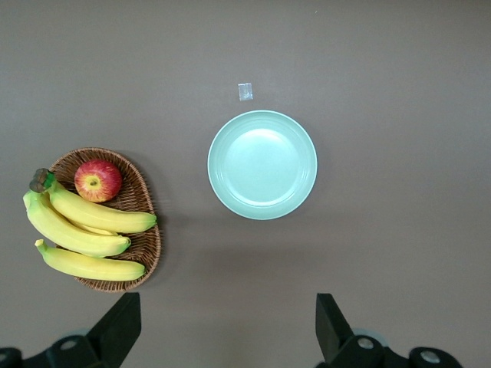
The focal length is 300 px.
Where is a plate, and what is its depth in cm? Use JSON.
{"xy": [262, 164], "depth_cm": 55.5}
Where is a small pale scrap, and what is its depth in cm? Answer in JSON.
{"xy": [244, 91], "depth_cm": 54.5}
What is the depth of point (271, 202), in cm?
55.8
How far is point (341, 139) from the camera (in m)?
0.549
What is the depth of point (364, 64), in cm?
53.0
